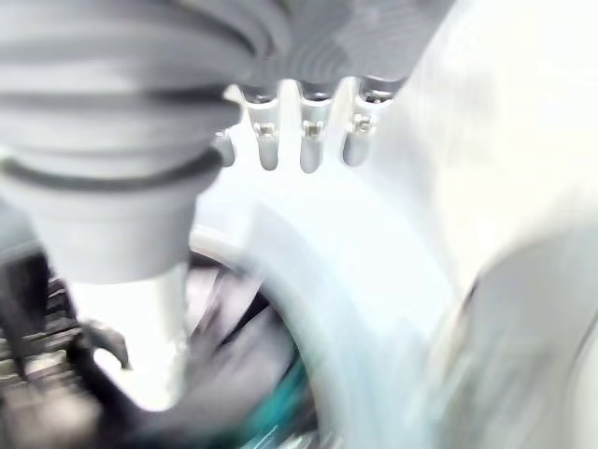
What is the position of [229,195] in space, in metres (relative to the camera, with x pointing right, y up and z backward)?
(-0.047, 0.036, -0.249)

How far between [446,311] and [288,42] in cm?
26.5

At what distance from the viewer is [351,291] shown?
25.5 cm

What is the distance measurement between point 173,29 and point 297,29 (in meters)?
0.031

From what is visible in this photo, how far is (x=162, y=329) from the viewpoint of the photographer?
7.4 cm

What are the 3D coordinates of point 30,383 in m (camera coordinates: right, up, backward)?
(-0.129, -0.074, -0.149)

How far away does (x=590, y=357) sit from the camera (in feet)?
0.655

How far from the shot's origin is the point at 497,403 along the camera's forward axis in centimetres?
19.8

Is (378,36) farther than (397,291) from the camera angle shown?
No

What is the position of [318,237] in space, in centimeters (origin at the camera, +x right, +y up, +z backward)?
(3.1, 0.1, -26.6)

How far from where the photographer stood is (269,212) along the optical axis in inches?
10.18

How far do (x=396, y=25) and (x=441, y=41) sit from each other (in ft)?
1.174

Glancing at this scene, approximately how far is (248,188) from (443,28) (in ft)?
0.976

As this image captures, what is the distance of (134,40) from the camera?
3.8cm

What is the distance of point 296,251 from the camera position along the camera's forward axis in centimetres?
25.9

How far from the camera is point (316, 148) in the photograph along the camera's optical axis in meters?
0.191

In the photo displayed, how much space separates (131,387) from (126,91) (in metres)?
0.085

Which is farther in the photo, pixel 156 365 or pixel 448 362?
pixel 448 362

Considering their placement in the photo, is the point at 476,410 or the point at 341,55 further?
the point at 476,410

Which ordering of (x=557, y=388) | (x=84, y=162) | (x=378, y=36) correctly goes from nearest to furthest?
(x=84, y=162) → (x=378, y=36) → (x=557, y=388)

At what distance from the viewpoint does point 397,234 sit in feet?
0.943

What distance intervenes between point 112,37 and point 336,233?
244 mm

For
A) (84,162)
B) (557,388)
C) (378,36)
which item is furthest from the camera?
(557,388)
